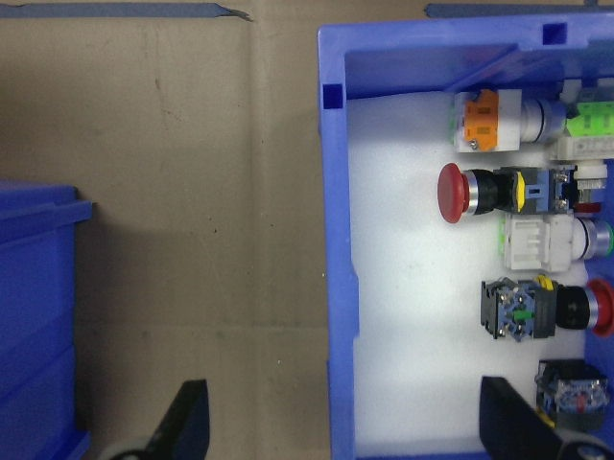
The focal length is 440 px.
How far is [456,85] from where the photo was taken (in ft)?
0.907

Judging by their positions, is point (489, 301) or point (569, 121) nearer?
point (569, 121)

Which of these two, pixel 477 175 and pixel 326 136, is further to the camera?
pixel 477 175

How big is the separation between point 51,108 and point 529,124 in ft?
1.073

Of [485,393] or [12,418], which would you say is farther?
[12,418]

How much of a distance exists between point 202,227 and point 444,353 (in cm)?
20.2

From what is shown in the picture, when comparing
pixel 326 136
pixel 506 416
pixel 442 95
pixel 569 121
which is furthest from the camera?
pixel 442 95

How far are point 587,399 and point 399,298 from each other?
0.138m

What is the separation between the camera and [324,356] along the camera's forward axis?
349 mm

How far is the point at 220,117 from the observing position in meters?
0.323

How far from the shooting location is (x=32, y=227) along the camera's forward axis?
267 mm

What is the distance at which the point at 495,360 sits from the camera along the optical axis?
32.5cm

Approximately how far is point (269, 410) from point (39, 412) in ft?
0.534

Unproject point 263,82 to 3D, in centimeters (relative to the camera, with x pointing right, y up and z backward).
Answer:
(-3.4, 10.5, -31.9)

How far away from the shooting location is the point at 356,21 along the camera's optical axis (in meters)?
0.311

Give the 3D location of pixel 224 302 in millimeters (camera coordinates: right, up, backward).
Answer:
(-67, -57, -344)

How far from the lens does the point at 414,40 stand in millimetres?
188

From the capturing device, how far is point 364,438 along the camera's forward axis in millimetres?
336

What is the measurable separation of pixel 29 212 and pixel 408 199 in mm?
241

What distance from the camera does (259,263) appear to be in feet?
1.111

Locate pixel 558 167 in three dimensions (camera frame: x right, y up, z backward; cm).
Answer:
(15.1, 3.8, -27.0)

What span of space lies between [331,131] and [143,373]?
26.7cm

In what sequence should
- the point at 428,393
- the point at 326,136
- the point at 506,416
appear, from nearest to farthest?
the point at 506,416
the point at 326,136
the point at 428,393
